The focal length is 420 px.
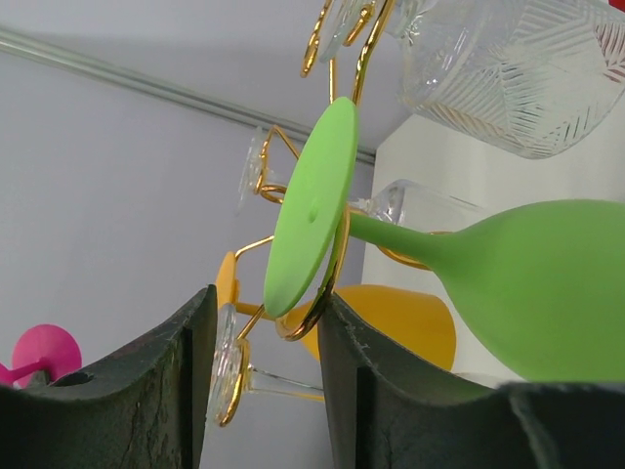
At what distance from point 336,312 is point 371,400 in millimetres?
48

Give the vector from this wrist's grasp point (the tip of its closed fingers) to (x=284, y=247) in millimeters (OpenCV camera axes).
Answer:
(6, -17, 6)

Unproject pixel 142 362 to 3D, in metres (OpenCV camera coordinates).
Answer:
(-0.033, 0.025, 0.079)

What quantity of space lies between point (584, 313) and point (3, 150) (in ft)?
3.150

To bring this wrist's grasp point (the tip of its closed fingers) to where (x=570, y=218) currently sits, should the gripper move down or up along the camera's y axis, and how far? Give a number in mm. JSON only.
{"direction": "up", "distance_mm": 27}

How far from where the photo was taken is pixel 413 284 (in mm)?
714

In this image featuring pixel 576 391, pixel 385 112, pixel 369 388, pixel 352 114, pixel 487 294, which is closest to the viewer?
pixel 576 391

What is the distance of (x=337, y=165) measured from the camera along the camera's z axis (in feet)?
0.419

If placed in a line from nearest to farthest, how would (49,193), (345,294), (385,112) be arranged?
1. (345,294)
2. (49,193)
3. (385,112)

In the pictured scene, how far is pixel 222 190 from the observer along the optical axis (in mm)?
915

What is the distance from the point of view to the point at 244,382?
0.624 ft

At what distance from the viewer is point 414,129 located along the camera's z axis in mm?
859

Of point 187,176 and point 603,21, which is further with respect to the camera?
point 187,176

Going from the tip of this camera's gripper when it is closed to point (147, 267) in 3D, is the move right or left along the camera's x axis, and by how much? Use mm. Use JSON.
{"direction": "left", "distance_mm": 312}

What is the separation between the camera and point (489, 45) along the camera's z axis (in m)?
0.168

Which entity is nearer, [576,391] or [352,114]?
[576,391]

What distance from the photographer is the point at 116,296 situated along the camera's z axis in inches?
30.80

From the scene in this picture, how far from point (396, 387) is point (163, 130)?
0.936 metres

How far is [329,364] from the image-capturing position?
113mm

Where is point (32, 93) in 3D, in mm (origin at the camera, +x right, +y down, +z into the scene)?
(-580, -293, 825)

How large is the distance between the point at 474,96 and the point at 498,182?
443 mm

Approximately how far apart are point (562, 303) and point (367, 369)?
9.4 cm

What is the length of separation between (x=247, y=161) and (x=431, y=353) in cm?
68.3

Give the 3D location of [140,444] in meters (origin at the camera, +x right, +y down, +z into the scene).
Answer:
(-0.025, 0.031, 0.060)

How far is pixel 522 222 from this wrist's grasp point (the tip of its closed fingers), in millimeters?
96

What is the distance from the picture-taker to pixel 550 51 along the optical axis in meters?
0.168
